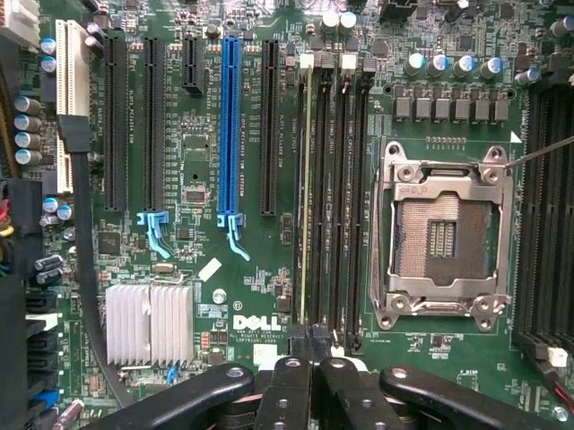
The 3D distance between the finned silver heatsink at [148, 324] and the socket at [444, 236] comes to 16.8 cm.
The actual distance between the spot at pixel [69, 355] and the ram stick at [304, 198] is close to 16.0 cm.
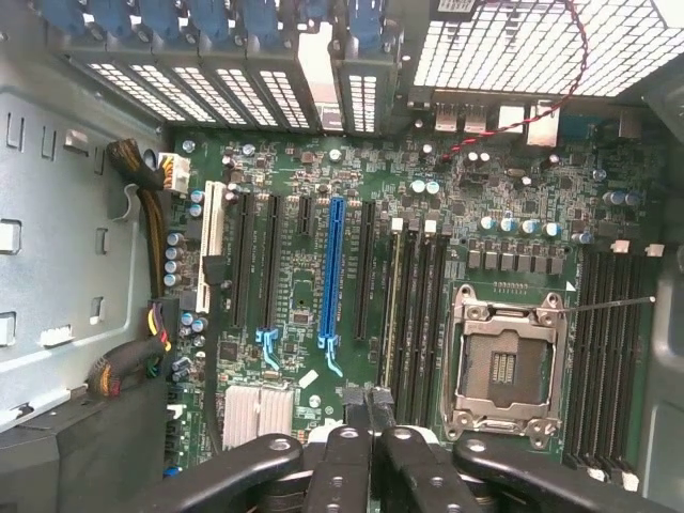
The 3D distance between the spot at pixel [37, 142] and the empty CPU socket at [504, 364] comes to 28.2 cm.
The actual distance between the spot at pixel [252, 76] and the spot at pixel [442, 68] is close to 9.7 cm.
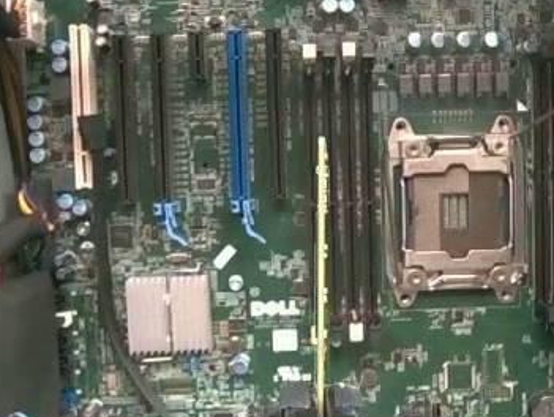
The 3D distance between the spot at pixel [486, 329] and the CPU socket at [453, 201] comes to 7.4 cm.
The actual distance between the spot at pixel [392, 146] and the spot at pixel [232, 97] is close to 9.0 cm.
